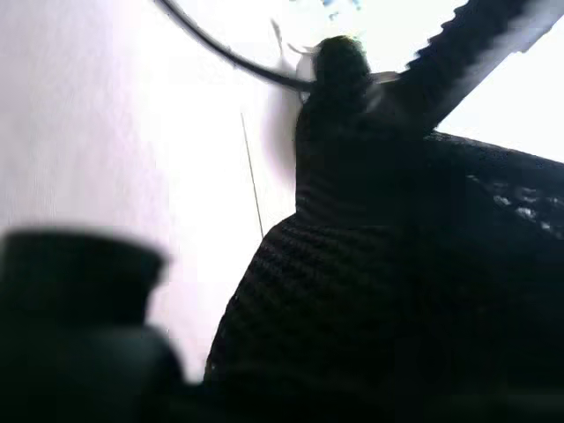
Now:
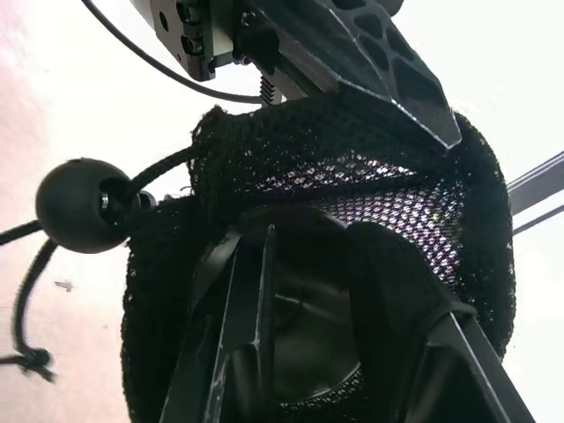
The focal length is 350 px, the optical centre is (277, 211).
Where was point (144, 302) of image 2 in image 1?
moved
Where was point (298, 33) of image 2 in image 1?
moved
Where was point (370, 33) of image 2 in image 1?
moved
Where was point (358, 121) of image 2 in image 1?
moved
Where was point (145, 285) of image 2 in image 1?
moved
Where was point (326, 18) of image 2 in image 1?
moved
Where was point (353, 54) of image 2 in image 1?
moved
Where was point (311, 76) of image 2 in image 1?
moved
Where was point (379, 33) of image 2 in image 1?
moved
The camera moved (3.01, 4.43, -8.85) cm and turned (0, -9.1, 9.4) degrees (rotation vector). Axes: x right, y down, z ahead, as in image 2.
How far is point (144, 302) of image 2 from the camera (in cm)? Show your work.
In image 1: it moved, so can't triangulate
Depth ~ 8.5 cm
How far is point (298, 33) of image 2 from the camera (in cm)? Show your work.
In image 1: it moved, so can't triangulate
Depth ~ 8.8 cm
